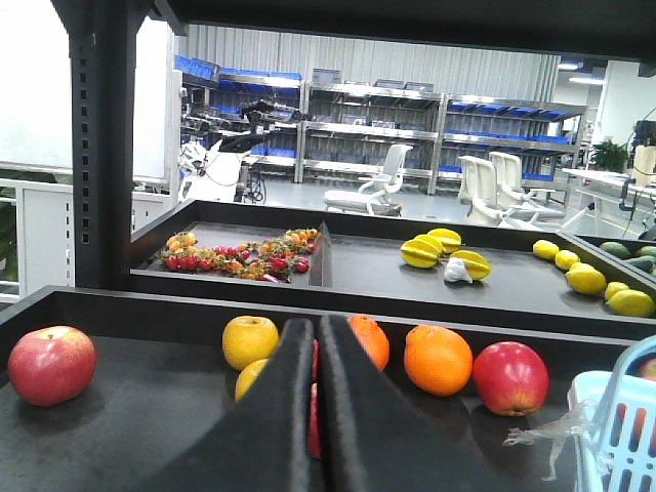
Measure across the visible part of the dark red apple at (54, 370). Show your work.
Real size ~ 8.6 cm
Endpoints: (41, 329), (64, 399)
Apparent size = sqrt((64 - 41)**2 + (399 - 329)**2) = 74 px
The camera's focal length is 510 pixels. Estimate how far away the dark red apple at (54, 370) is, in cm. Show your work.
Depth = focal length * real size / apparent size = 510 * 8.6 / 74 = 59.3 cm
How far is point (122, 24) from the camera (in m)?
0.75
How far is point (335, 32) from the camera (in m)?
1.11
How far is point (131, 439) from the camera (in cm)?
55.3
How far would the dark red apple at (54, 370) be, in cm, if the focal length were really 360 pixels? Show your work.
Depth = focal length * real size / apparent size = 360 * 8.6 / 74 = 41.8 cm
